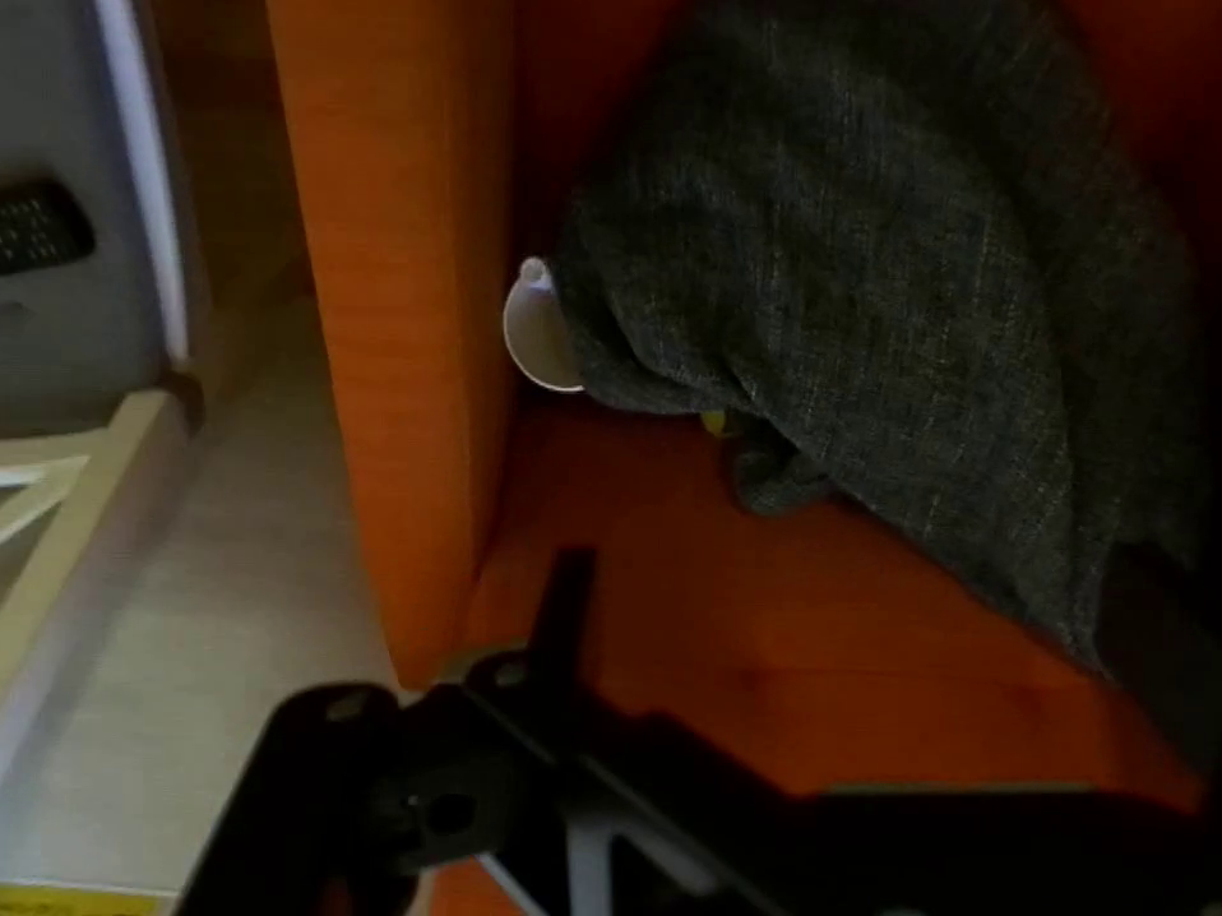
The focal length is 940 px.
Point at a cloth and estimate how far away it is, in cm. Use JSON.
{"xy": [865, 227], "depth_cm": 53.5}
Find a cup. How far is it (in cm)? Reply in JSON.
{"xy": [536, 334], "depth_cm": 62.4}
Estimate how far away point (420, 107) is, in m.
0.433
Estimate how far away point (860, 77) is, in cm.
50.9
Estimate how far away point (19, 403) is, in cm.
74.5
